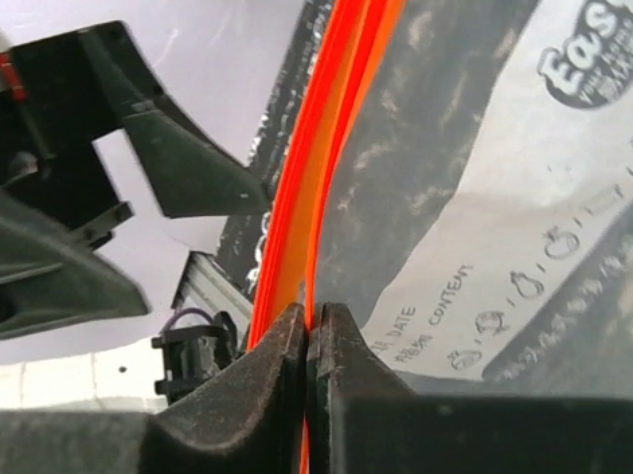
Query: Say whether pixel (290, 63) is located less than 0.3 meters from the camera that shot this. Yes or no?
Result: No.
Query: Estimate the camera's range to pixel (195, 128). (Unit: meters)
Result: 0.283 meters.
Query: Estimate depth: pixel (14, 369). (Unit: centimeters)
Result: 53.2 centimeters.
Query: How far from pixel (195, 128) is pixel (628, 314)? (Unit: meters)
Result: 0.297 meters.
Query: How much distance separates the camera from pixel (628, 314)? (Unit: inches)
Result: 14.7 inches.
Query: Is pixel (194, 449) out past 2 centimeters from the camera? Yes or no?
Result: Yes.
